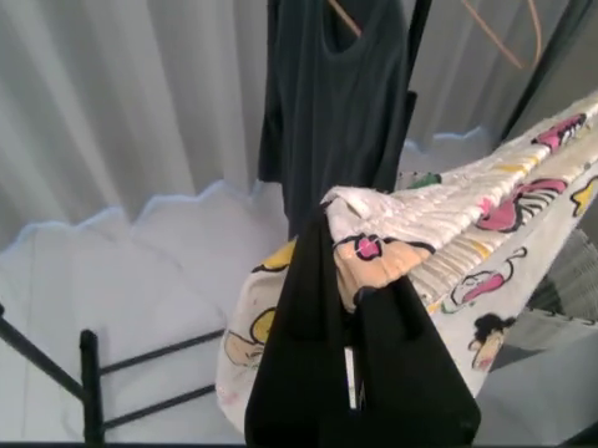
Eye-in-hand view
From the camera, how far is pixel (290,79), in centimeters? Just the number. 54.6
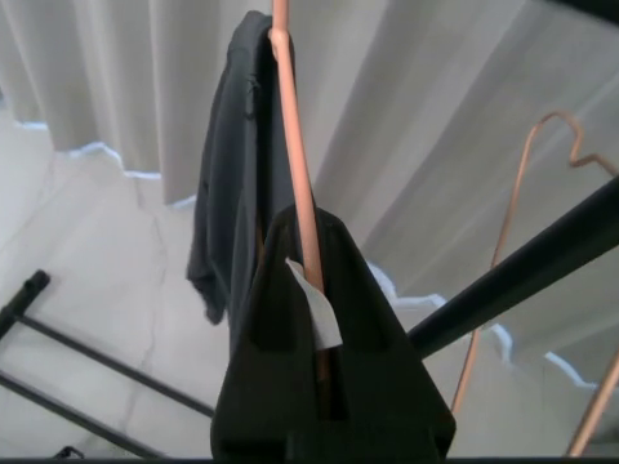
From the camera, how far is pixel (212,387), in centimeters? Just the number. 103.9
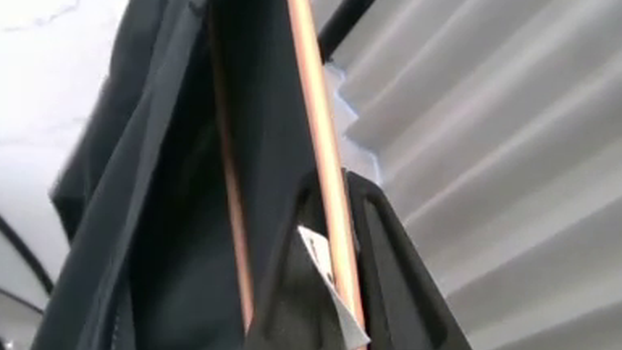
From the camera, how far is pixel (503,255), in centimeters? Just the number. 137.3
